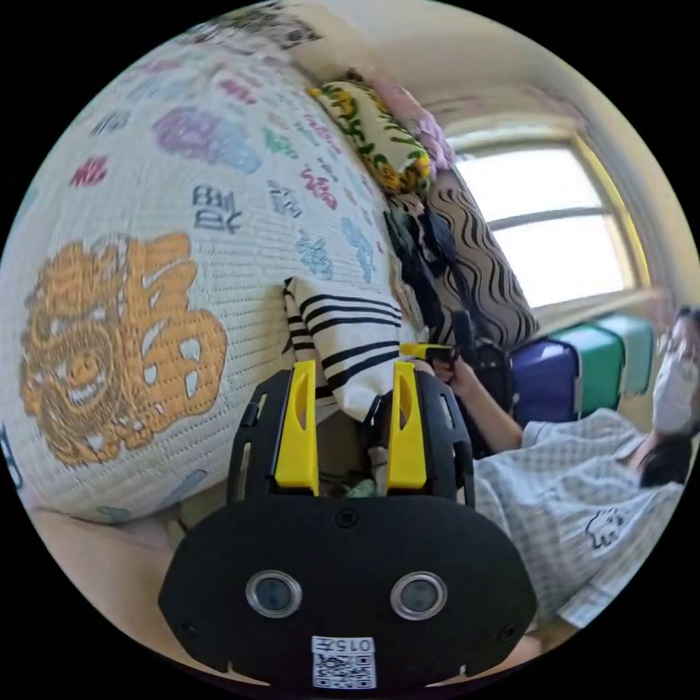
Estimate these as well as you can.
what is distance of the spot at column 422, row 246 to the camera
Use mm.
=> Approximately 814 millimetres.
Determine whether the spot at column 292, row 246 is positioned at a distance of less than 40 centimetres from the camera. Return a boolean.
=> True
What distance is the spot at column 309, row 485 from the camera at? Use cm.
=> It's roughly 6.1 centimetres from the lens.
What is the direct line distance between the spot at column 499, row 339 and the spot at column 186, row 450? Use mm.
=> Around 1278 millimetres, point to point.
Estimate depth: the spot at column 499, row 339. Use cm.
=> Approximately 96.4 centimetres.
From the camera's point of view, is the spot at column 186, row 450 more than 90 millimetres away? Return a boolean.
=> True
